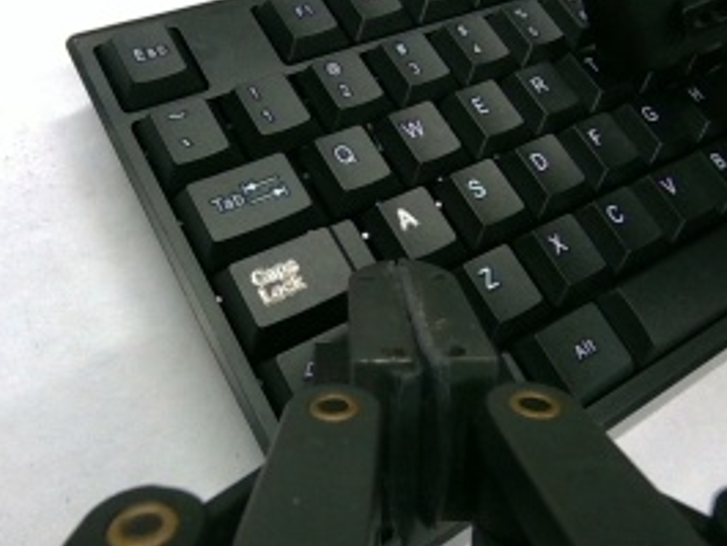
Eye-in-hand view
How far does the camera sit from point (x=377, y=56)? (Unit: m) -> approx. 0.14 m
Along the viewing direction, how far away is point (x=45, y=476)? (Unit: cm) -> approx. 11 cm
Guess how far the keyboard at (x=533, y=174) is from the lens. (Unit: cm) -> approx. 14 cm
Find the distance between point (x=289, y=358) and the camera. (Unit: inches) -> approx. 4 in
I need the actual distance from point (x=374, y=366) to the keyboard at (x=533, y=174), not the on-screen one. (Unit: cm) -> approx. 8 cm
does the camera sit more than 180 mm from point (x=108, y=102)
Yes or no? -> no
